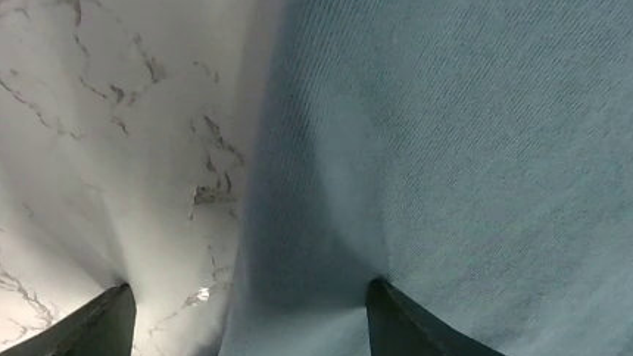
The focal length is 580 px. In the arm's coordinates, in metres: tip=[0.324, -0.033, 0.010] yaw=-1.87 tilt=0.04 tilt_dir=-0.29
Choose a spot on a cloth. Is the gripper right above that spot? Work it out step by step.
Cloth: pixel (489, 131)
Where the gripper would land: (247, 295)
Error right in the image ≈ 0.046 m
Error up in the image ≈ 0.056 m
Image right, in the arm's axes = (cos(yaw), sin(yaw)) = (cos(-1.87), sin(-1.87)) = (-0.295, -0.956)
Image up, in the arm's axes = (-sin(yaw), cos(yaw)) = (0.956, -0.295)
Move = error right × image right + error up × image up = 0.046 × (-0.295, -0.956) + 0.056 × (0.956, -0.295) = (0.040, -0.060) m
Goal = tip + move = (0.324, -0.033) + (0.040, -0.060) = (0.364, -0.093) m
Distance to move = √(0.040² + (-0.060)²) = 0.072 m
Lined up (within 0.02 m)? 0.072 ≥ 0.02, so no
